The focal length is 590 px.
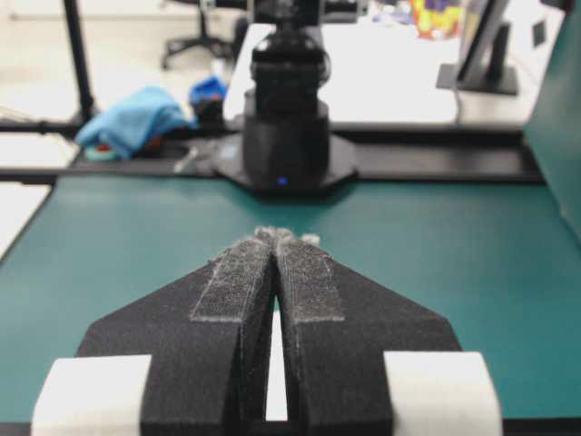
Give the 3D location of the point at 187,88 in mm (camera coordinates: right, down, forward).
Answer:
(-530, -735, 3148)

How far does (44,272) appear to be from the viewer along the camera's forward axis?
2.083 ft

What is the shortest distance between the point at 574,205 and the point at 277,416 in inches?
18.87

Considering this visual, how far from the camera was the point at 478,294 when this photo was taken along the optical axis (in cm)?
61.6

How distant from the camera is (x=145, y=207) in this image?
758 millimetres

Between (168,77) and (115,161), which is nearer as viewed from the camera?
(115,161)

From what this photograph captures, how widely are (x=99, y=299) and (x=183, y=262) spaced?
3.97 inches

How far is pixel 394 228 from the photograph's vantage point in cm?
72.8

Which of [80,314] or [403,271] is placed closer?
[80,314]

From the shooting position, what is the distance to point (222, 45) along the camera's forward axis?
11.430 feet

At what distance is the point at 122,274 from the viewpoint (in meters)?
0.636

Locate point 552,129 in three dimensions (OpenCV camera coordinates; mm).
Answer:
(372, -136, 827)

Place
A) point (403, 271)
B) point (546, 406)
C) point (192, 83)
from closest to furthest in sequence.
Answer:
point (546, 406), point (403, 271), point (192, 83)

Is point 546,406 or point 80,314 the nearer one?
point 546,406

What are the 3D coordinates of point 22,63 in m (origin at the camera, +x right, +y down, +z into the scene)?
(-1.586, -0.979, 3.534)

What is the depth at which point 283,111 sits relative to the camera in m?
0.766

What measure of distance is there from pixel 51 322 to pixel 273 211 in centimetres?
30.4

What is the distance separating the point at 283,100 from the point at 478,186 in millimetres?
301

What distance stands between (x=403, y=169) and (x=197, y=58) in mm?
2993

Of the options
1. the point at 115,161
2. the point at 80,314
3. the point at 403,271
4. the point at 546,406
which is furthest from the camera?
the point at 115,161

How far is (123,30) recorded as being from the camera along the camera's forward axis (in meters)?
4.178

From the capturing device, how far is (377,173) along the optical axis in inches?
32.98

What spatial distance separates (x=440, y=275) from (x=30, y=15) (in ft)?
14.933
